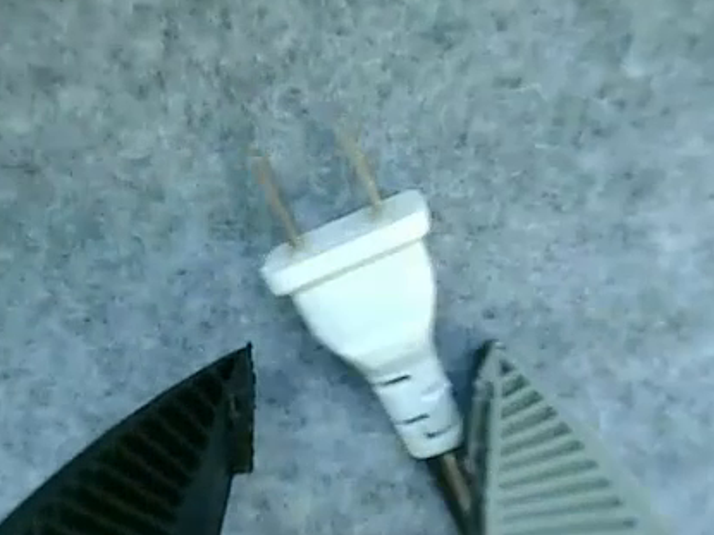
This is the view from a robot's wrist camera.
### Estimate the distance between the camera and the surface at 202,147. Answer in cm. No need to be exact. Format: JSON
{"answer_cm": 10}

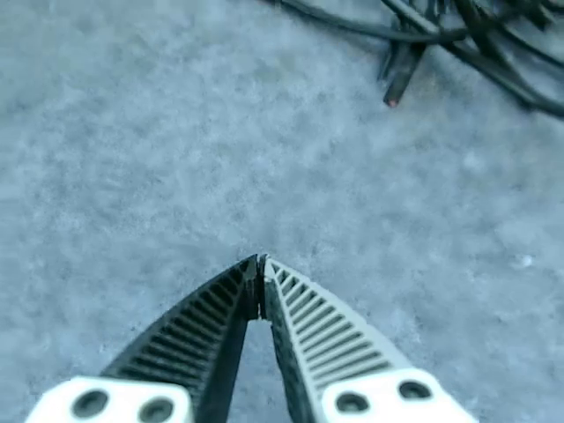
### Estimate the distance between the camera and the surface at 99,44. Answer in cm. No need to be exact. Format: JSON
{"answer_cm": 18}

